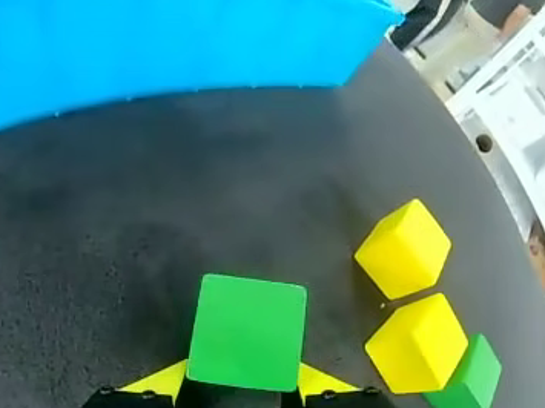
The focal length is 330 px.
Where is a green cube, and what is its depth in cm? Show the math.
Location: (249, 327)
Edge pixels: (240, 387), (255, 279)
Apparent size = √((255 − 240)² + (387 − 279)²) = 109 px
Actual size ≈ 2.9 cm
Depth = focal length × actual size ÷ apparent size = 330 × 2.9 ÷ 109 = 8.8 cm
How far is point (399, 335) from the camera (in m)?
0.111
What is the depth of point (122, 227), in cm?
10.7
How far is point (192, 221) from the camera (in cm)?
11.7
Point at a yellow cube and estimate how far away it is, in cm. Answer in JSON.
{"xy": [416, 348], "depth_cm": 10.3}
